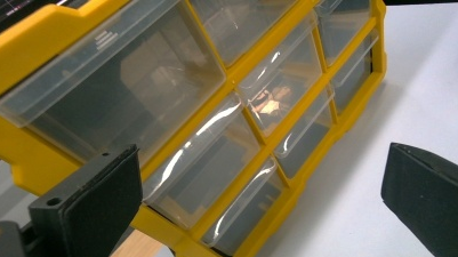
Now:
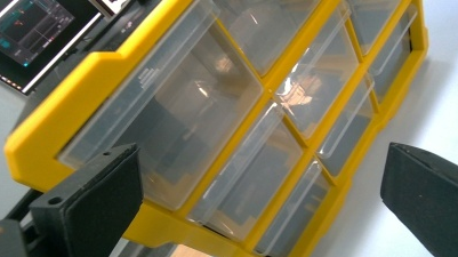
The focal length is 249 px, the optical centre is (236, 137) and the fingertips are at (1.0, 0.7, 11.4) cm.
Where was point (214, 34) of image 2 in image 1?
[183, 16]
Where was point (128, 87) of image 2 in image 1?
[82, 46]
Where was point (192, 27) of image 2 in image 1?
[158, 1]
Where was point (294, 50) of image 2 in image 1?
[261, 47]
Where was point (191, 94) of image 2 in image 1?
[151, 69]
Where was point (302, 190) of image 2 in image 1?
[255, 186]
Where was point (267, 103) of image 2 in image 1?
[229, 93]
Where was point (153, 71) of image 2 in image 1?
[112, 35]
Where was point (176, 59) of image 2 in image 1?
[138, 28]
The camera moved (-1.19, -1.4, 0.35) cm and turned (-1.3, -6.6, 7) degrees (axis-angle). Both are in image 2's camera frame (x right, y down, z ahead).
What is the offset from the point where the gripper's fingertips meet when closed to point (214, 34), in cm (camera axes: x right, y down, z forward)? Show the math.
Match in image 1: (183, 16)
Lens distortion: small
Without the rotation = (183, 16) rotated by (1.3, 6.6, -7) degrees = (197, 17)
Parallax in x = 197 − 214 = -17 px
Pixels from centre = 197 − 236 = -39 px
Depth = (focal length × move right − pixels from centre × move ahead) / parallax = (249 × (-1.19) − (-39) × 0.35) / (-17) = (-296.31 − (-13.65)) / (-17) = -282.66 / (-17) = 16.6 cm
Right of the camera = (x − centre x) × depth / focal length = (214 − 236) × 16.6 / 249 = -1.5 cm
Down from the camera = (y − centre y) × depth / focal length = (34 − 137) × 16.6 / 249 = -6.9 cm
From the fingertips = (right, down, depth) − fingertips = (-1.5, -6.9, 16.6) − (1.0, 0.7, 11.4) = (-2.5, -7.6, 5.2) cm
Between the fingers? no
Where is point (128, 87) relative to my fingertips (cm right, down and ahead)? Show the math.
Match in image 1: (82, 46)
Lens distortion: small
Without the rotation = (82, 46) rotated by (1.3, 6.6, -7) degrees = (109, 62)
Parallax in y = 62 − 87 = -25 px
Pixels from centre = 62 − 137 = -75 px
Depth = (focal length × move down − pixels from centre × move ahead) / parallax = (249 × (-1.4) − (-75) × 0.35) / (-25) = (-348.6 − (-26.25)) / (-25) = -322.35 / (-25) = 12.9 cm
Right of the camera = (x − centre x) × depth / focal length = (128 − 236) × 12.9 / 249 = -5.6 cm
Down from the camera = (y − centre y) × depth / focal length = (87 − 137) × 12.9 / 249 = -2.6 cm
From the fingertips = (right, down, depth) − fingertips = (-5.6, -2.6, 12.9) − (1.0, 0.7, 11.4) = (-6.6, -3.3, 1.5) cm
Between the fingers? no
